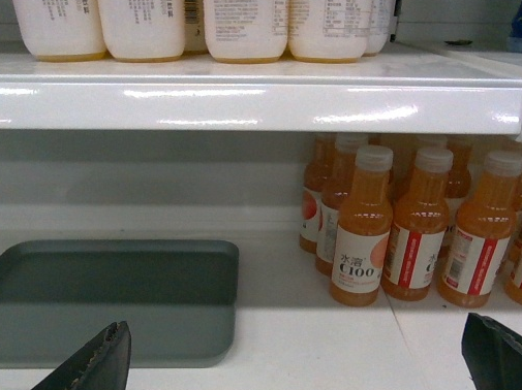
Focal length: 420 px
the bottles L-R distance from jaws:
Right 167 mm.
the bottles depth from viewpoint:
481 mm.
